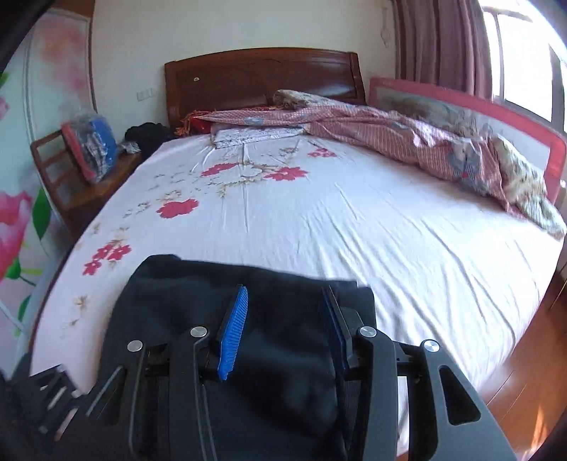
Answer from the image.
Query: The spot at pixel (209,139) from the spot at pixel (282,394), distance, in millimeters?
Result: Around 1189 millimeters.
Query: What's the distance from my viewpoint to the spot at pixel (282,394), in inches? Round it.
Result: 6 inches from the camera.
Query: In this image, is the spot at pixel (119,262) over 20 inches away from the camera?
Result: nope
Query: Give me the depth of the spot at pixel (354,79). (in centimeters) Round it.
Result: About 165 centimeters.
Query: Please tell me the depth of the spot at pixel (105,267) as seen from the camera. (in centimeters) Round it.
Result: Somewhere near 31 centimeters.
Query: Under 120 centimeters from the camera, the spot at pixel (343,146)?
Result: yep
